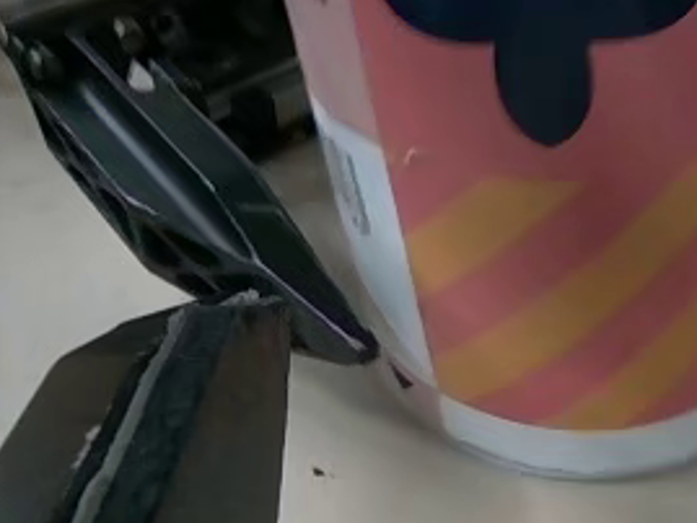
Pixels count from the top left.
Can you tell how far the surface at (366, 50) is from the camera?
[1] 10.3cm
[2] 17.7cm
1
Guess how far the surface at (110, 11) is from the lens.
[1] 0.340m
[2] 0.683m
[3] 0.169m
3
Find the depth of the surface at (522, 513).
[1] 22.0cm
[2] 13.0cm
2
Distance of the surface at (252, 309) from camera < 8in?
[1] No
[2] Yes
2
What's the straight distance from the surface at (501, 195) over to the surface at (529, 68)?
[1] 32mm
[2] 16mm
2
